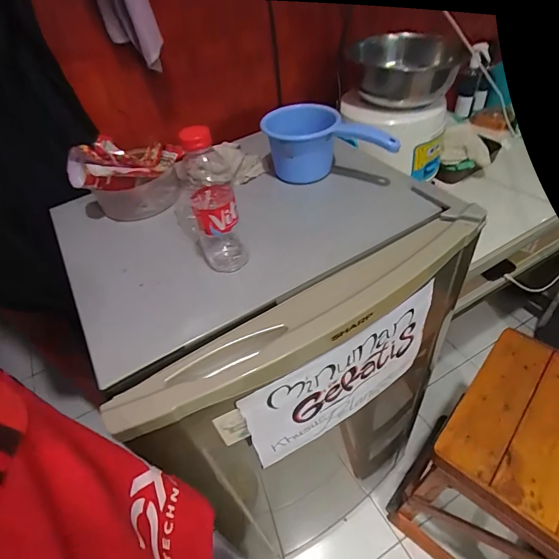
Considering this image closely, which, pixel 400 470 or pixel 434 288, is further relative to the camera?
pixel 400 470

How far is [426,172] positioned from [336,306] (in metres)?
0.505

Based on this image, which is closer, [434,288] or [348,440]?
[434,288]

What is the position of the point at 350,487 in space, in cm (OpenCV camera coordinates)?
(20.9, 61.5, 110.3)

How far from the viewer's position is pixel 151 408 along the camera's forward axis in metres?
0.355

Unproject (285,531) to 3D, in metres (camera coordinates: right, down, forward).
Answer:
(0.017, 0.711, 1.054)

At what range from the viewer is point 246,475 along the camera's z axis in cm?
109.7

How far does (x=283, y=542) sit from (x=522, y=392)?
2.470ft

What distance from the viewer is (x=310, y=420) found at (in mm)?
510

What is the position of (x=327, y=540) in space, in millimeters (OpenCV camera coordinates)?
(134, 729, 1040)

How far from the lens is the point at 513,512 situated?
2.027 ft

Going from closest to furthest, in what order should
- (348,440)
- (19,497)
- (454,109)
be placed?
1. (19,497)
2. (348,440)
3. (454,109)

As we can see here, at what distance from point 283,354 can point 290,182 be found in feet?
1.092

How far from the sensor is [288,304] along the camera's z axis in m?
0.448

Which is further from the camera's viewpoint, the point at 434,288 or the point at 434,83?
the point at 434,83

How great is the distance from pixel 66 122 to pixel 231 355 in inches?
20.46

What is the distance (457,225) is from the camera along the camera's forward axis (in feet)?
1.588

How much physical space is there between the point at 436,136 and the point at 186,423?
70.2cm

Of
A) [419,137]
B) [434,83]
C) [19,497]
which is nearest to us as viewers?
[19,497]

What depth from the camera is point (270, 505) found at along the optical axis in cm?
108.3

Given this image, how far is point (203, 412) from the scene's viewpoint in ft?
1.248

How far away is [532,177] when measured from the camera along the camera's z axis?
3.547ft

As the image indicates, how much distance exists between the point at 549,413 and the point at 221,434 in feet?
2.139
